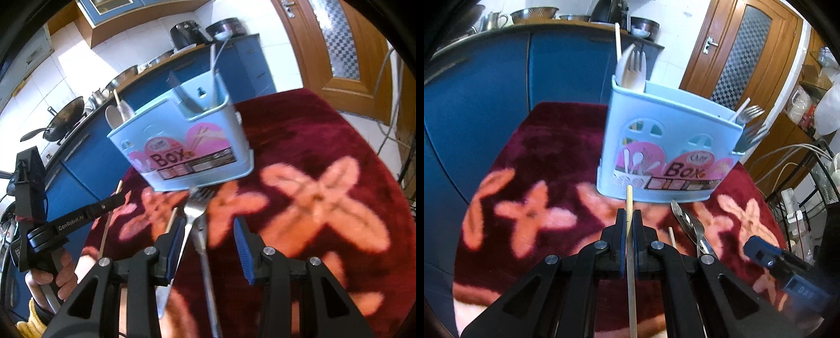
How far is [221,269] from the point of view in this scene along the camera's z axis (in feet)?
0.453

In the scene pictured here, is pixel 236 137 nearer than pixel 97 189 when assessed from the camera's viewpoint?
Yes

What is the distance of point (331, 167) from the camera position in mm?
159

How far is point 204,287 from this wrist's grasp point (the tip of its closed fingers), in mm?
68

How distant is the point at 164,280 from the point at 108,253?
0.235 m

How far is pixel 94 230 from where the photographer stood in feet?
0.945

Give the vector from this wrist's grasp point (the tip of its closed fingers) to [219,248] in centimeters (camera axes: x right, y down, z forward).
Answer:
(1.0, 3.4, 2.6)

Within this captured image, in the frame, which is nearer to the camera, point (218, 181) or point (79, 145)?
point (218, 181)

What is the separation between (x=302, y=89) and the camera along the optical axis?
0.332 metres

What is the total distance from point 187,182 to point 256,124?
181 millimetres

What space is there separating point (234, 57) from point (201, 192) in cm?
109.6

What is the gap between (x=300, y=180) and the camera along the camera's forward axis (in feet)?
0.562

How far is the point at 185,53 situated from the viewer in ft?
2.074

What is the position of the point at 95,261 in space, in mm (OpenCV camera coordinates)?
(-217, 155, 219)

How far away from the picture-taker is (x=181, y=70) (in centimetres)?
67.5

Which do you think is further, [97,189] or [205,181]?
[97,189]

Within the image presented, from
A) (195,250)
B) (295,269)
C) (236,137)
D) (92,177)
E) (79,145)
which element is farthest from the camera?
(92,177)

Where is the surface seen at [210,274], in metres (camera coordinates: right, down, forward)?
(0.002, 0.093, 0.139)

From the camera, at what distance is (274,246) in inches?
5.12

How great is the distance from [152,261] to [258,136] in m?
0.264

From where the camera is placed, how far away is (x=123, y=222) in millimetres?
263

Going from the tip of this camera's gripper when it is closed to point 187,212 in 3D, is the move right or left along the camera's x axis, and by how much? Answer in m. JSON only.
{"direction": "left", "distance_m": 0.027}

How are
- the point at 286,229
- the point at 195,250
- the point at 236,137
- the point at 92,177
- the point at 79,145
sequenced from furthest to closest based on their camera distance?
the point at 92,177
the point at 79,145
the point at 236,137
the point at 195,250
the point at 286,229

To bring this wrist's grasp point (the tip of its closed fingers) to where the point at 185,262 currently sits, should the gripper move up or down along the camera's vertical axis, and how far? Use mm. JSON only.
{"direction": "down", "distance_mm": 54}

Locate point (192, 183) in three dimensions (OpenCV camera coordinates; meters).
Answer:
(-0.026, 0.004, 0.247)

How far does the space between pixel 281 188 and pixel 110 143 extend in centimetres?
67.3
